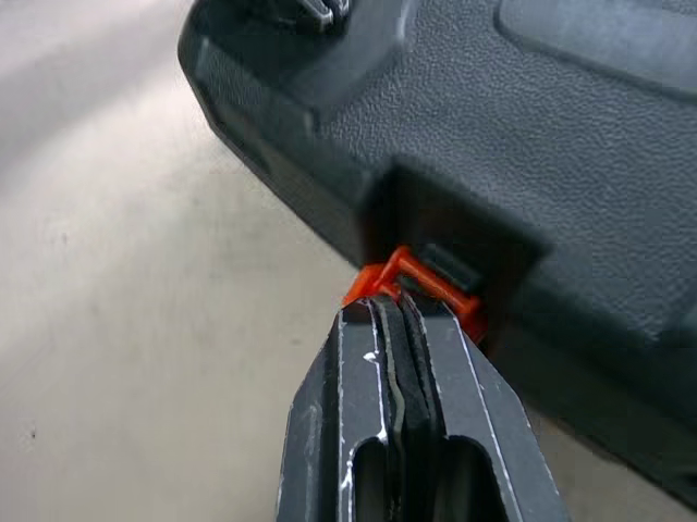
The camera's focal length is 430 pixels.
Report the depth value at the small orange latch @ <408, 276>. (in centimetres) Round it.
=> 11
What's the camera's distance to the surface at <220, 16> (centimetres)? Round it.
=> 13
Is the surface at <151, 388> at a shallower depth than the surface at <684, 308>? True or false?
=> False
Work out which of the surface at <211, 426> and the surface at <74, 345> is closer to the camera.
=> surface at <211, 426>
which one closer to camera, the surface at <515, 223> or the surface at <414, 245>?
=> surface at <515, 223>
